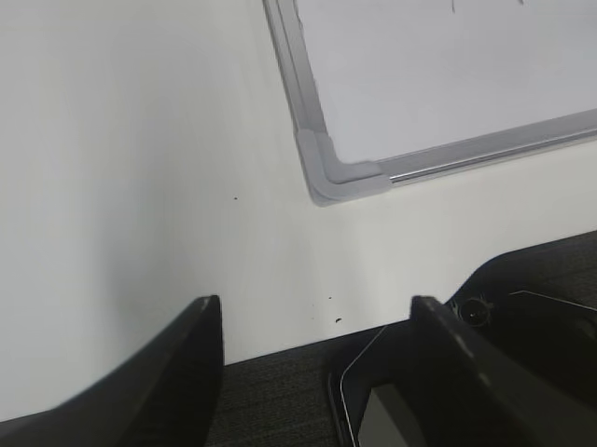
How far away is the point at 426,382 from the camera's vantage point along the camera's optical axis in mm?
103

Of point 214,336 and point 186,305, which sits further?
point 186,305

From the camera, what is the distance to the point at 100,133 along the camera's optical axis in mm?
292

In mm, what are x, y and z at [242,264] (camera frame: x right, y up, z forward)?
(-35, -34, 281)

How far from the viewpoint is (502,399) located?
7.2 centimetres

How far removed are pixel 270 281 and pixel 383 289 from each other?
70mm

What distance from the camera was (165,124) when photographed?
0.293 meters

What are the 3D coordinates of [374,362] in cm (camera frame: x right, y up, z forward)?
(14.3, -29.1, 86.8)

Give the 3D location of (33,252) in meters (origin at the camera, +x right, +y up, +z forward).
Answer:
(-0.161, -0.027, 0.281)

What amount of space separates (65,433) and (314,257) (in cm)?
22.2

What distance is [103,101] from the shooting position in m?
0.295

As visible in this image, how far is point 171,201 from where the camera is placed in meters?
0.286

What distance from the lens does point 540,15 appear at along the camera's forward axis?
0.975 feet

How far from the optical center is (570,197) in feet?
0.948

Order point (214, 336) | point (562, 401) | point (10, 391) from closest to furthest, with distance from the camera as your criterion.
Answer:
point (562, 401), point (214, 336), point (10, 391)

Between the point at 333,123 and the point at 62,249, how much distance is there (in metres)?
0.183

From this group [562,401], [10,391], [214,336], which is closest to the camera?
[562,401]

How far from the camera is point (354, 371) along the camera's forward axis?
87.0 centimetres

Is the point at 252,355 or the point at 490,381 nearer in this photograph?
the point at 490,381

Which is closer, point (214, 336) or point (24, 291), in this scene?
point (214, 336)

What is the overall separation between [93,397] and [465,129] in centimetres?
26.4

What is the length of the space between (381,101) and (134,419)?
10.01 inches

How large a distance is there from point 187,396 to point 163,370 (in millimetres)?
12
